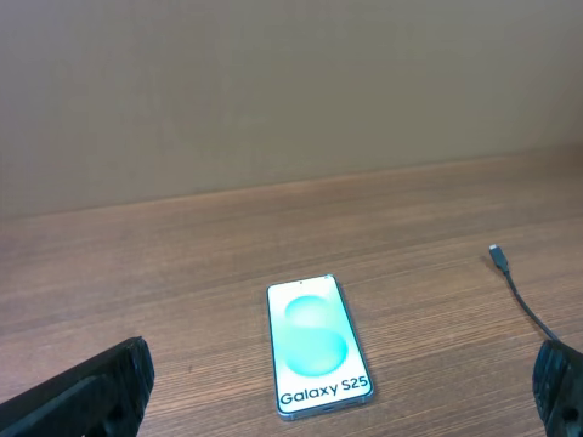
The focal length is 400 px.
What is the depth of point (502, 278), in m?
0.40
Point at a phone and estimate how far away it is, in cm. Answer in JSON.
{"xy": [320, 368], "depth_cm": 30.1}
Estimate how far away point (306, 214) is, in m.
0.53
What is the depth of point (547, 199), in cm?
55.6
